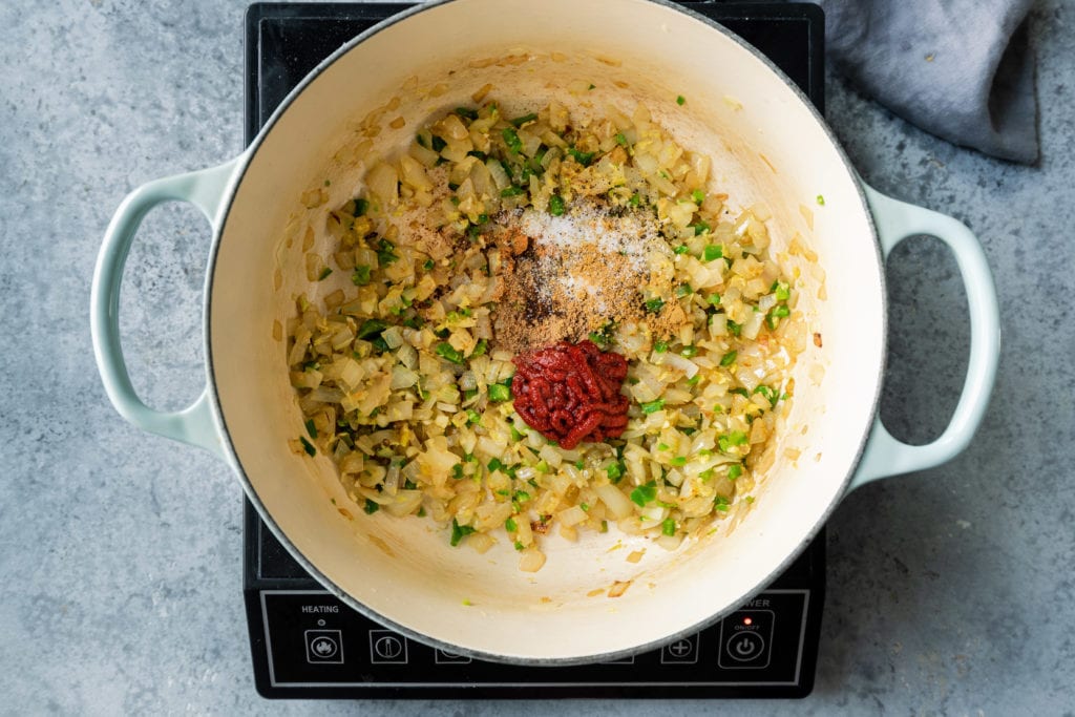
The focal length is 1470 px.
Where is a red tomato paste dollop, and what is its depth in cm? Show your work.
Position in the image: (571, 393)
Opposite edges: (515, 375), (626, 408)
Apparent span = √((626 − 515)² + (408 − 375)²) = 116 px
Actual span ≈ 5.2 cm
Distance = focal length × actual span / apparent span = 1470 × 5.2 / 116 = 65.9 cm
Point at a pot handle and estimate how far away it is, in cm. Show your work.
Position in the image: (982, 340)
Opposite edges: (932, 466), (945, 215)
Apparent span = √((945 − 932)² + (466 − 215)²) = 251 px
Actual span ≈ 10.2 cm
Distance = focal length × actual span / apparent span = 1470 × 10.2 / 251 = 59.7 cm
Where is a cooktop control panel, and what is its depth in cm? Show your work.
Position in the image: (419, 667)
Opposite edges: (265, 650), (802, 654)
Apparent span = √((802 − 265)² + (654 − 650)²) = 537 px
Actual span ≈ 24.7 cm
Distance = focal length × actual span / apparent span = 1470 × 24.7 / 537 = 67.6 cm
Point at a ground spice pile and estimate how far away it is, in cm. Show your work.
Position in the image: (575, 275)
Opposite edges: (500, 297), (670, 250)
Apparent span = √((670 − 500)² + (297 − 250)²) = 176 px
Actual span ≈ 8.2 cm
Distance = focal length × actual span / apparent span = 1470 × 8.2 / 176 = 68.5 cm
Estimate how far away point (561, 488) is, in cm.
68.0
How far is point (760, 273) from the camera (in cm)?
67.7
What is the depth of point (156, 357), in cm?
70.5
